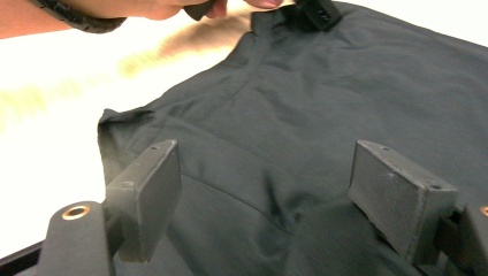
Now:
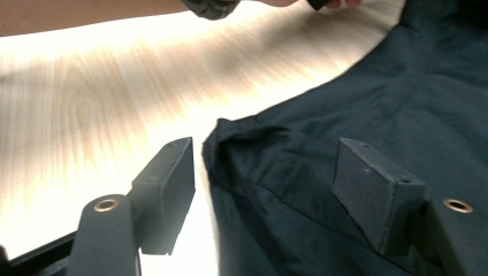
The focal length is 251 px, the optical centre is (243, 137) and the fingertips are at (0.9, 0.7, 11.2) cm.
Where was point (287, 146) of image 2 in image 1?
[152, 123]
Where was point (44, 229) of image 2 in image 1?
out of view
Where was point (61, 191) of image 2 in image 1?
out of view
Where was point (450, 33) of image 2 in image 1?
[282, 36]
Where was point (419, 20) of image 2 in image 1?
[259, 27]
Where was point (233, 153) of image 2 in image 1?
[115, 133]
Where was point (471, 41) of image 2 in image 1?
[295, 41]
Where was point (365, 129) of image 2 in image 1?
[213, 107]
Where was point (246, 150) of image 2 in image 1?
[125, 129]
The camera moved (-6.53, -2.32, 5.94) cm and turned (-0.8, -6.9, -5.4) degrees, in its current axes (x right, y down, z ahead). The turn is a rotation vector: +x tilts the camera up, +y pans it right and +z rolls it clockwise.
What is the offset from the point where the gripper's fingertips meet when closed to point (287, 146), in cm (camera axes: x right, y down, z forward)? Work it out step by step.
In image 1: (152, 123)
Lens distortion: small
Without the rotation = (152, 123) rotated by (0.8, 6.9, 5.4) degrees = (187, 113)
Parallax in x = 187 - 287 = -100 px
Pixels from centre = 187 - 243 = -56 px
Depth = (focal length * move right - pixels from centre * move ahead) / parallax = (251 * (-6.53) - (-56) * 5.94) / (-100) = (-1639.03 - (-332.64)) / (-100) = -1306.39 / (-100) = 13.1 cm
Right of the camera = (x - centre x) * depth / focal length = (287 - 243) * 13.1 / 251 = 2.3 cm
Down from the camera = (y - centre y) * depth / focal length = (146 - 137) * 13.1 / 251 = 0.5 cm
Offset = (right, down, depth) - fingertips = (2.3, 0.5, 13.1) - (0.9, 0.7, 11.2) = (1.4, -0.2, 1.9) cm
Between the fingers? no
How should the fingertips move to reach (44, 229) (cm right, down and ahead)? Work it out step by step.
In image 1: out of view, so can't triangulate
Depth by eye ≈ 13.3 cm
Right of the camera ≈ -10.7 cm
Down from the camera ≈ 4.9 cm
Offset = (right, down, depth) - fingertips = (-10.7, 4.9, 13.3) - (0.9, 0.7, 11.2) = (-11.6, 4.2, 2.1) cm
Between the fingers? no
